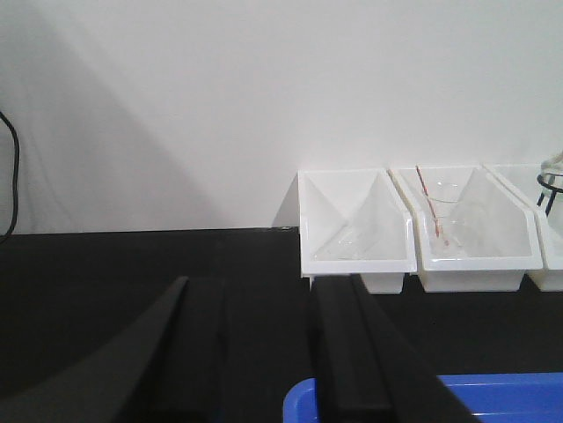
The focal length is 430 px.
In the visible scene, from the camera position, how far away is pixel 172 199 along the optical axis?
816 millimetres

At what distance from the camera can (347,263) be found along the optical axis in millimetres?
591

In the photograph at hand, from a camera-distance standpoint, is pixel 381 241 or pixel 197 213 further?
pixel 197 213

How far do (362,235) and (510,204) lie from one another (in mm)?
239

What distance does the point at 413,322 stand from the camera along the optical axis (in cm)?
58.4

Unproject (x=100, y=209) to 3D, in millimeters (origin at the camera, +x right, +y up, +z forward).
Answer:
(-323, -27, 822)

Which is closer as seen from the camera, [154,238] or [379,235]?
[379,235]

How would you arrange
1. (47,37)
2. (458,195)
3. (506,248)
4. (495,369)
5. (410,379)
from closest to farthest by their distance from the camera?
(410,379), (495,369), (506,248), (47,37), (458,195)

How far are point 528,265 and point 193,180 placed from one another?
1.782 feet

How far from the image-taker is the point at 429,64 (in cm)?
70.9

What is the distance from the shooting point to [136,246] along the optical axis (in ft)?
2.579

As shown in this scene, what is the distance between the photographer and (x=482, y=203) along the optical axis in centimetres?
72.5

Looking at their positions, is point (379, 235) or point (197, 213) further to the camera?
point (197, 213)

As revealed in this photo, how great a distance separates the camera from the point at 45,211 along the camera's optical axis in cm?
82.4

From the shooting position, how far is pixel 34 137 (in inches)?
30.07

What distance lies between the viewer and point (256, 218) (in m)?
0.830

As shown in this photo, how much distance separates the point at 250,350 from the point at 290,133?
0.371 m

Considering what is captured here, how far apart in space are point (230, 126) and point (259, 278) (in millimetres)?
264

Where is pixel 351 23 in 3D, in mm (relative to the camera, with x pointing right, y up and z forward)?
(122, 268, 685)

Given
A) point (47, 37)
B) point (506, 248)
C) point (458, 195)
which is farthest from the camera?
point (458, 195)

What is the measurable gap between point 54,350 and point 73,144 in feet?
1.176

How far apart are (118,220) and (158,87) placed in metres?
0.270

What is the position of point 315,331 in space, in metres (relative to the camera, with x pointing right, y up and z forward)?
(0.009, -0.030, 0.097)
